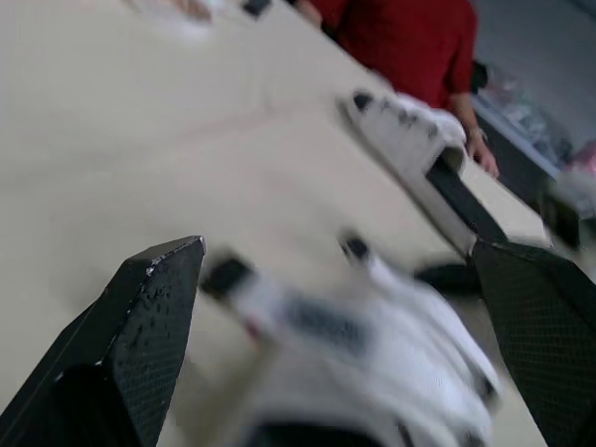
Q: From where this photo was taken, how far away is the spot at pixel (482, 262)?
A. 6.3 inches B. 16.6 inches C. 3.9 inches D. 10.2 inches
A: C
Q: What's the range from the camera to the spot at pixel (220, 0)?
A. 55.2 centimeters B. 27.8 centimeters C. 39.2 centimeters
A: A
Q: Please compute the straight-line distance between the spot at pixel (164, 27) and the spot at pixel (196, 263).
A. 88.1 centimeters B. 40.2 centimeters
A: B
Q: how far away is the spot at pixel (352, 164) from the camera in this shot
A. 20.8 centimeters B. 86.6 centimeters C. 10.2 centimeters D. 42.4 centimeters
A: D
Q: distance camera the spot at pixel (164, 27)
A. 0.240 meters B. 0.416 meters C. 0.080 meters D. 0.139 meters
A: B
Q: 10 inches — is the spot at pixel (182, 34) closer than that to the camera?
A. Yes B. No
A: B
